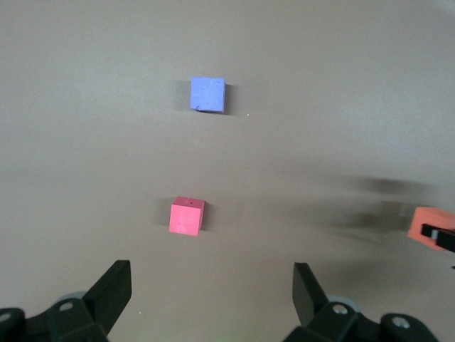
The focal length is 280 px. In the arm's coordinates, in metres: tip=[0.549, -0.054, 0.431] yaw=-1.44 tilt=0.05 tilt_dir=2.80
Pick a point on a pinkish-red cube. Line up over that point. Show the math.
Pinkish-red cube: at (187, 210)
Going straight down, the gripper lands at: (230, 175)
Offset right in the picture: about -0.086 m
Offset up in the picture: about -0.061 m
Picture right, in the arm's axes = (cos(yaw), sin(yaw)) = (cos(-1.44), sin(-1.44)) = (0.130, -0.991)
Picture up, in the arm's axes = (-sin(yaw), cos(yaw)) = (0.991, 0.130)
Move = offset right * picture right + offset up * picture up = -0.086 * (0.130, -0.991) + (-0.061) * (0.991, 0.130) = (-0.072, 0.077) m
New position = tip + move = (0.549, -0.054) + (-0.072, 0.077) = (0.477, 0.023) m
Distance to move = sqrt((-0.072)^2 + 0.077^2) = 0.105 m
Lined up before moving (within 0.02 m)? 0.105 >= 0.02, so no
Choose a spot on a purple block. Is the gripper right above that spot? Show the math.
Purple block: at (207, 90)
Going straight down, the gripper lands at: (230, 175)
Offset right in the picture: about -0.037 m
Offset up in the picture: about 0.167 m
Picture right, in the arm's axes = (cos(yaw), sin(yaw)) = (cos(-1.44), sin(-1.44)) = (0.130, -0.991)
Picture up, in the arm's axes = (-sin(yaw), cos(yaw)) = (0.991, 0.130)
Move = offset right * picture right + offset up * picture up = -0.037 * (0.130, -0.991) + 0.167 * (0.991, 0.130) = (0.161, 0.058) m
New position = tip + move = (0.549, -0.054) + (0.161, 0.058) = (0.710, 0.004) m
Distance to move = sqrt(0.161^2 + 0.058^2) = 0.171 m
Lined up (within 0.02 m)? 0.171 >= 0.02, so no
